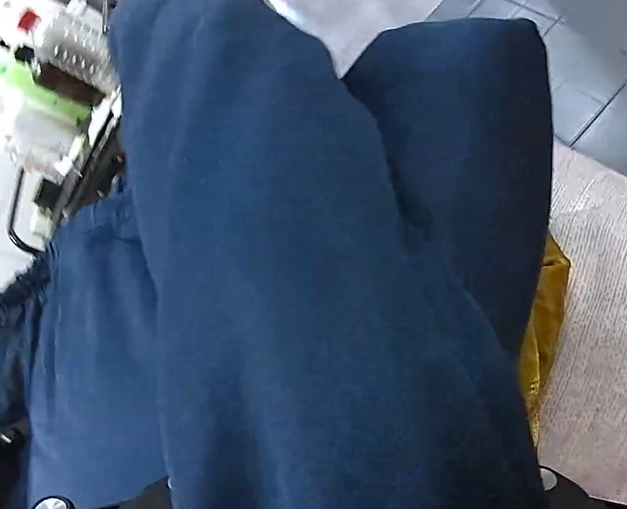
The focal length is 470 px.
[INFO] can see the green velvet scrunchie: no
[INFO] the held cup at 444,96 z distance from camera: held cup not visible
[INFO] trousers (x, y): 330,311
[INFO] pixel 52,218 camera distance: 63 centimetres
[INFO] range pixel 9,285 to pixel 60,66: 34 centimetres
